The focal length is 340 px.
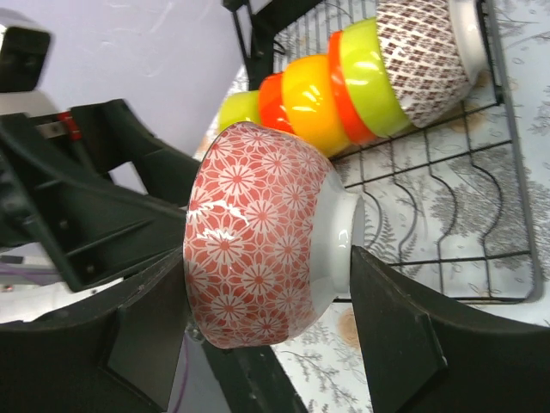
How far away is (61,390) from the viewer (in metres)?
0.061

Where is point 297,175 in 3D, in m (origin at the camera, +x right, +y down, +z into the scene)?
(0.009, -0.013, 0.133)

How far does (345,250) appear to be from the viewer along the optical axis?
136mm

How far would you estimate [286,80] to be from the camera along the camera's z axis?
1.111 ft

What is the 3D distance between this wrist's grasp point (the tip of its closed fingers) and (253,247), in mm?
29

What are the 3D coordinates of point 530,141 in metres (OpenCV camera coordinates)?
(0.214, -0.057, 0.279)

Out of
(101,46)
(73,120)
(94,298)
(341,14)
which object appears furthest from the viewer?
(101,46)

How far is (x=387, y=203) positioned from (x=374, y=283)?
26.7 cm

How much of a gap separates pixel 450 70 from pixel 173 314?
257mm

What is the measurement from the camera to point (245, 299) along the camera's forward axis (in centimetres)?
12.7

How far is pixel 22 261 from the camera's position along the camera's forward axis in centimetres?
65.6

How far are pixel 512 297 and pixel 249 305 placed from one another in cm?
24.8

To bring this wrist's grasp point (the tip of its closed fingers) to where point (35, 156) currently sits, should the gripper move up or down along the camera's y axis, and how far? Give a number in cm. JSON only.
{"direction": "up", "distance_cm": 4.6}

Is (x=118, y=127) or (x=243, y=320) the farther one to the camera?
(x=118, y=127)

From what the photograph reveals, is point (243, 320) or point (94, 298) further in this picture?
point (243, 320)

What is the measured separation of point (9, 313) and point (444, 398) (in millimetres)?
500

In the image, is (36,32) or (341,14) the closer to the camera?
(36,32)

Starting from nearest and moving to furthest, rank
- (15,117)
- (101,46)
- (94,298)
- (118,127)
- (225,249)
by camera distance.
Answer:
(94,298) < (225,249) < (15,117) < (118,127) < (101,46)

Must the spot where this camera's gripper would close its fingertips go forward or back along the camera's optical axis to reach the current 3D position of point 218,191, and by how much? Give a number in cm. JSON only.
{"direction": "back", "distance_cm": 2.4}

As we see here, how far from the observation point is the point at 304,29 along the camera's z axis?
19.86 inches

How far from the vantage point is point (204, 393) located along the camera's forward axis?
521 mm

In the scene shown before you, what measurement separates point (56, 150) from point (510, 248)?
1.088ft

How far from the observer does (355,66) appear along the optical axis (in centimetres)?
27.9

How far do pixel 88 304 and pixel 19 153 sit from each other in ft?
0.401

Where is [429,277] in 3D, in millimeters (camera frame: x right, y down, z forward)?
(145, 63, 317)

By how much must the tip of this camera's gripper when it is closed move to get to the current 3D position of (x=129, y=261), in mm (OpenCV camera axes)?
(-83, 11, 45)

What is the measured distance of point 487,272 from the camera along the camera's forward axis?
284 mm
